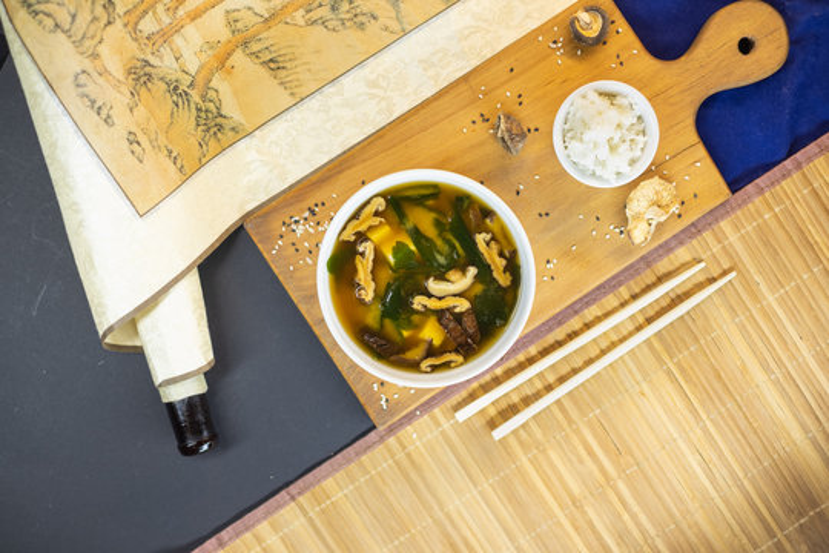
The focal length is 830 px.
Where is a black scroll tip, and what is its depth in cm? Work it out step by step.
Position in the image: (192, 424)
Edges: (186, 398), (198, 453)
Size in pixels = √((198 - 186)² + (453 - 398)²) = 56 px
Actual size ≈ 4.2 cm
Depth = focal length · actual size / size in pixels = 830 · 4.2 / 56 = 62.2 cm
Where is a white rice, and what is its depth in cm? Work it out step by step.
Position in the image: (604, 134)
Edges: (588, 91), (619, 177)
Size in pixels = √((619 - 588)² + (177 - 91)²) = 91 px
Actual size ≈ 6.4 cm
Depth = focal length · actual size / size in pixels = 830 · 6.4 / 91 = 58.4 cm
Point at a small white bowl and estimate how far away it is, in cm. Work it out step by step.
Position in the image: (484, 355)
Edges: (381, 177), (470, 377)
Size in pixels = √((470 - 381)² + (377 - 177)²) = 219 px
Actual size ≈ 14.7 cm
Depth = focal length · actual size / size in pixels = 830 · 14.7 / 219 = 55.7 cm
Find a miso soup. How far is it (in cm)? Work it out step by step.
Position in the image: (424, 277)
Edges: (329, 275), (519, 277)
Size in pixels = √((519 - 329)² + (277 - 275)²) = 190 px
Actual size ≈ 13.4 cm
Depth = focal length · actual size / size in pixels = 830 · 13.4 / 190 = 58.5 cm
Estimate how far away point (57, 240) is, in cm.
65.3
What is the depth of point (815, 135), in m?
0.67
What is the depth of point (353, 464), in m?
0.64
